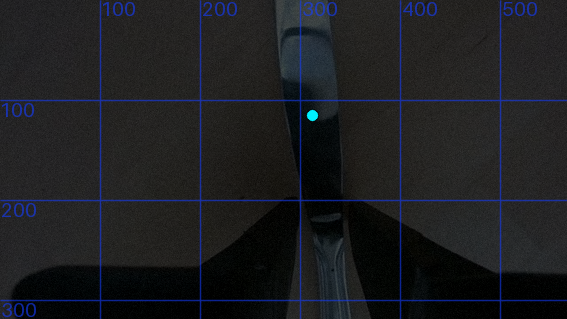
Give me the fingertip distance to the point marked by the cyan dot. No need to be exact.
39 millimetres
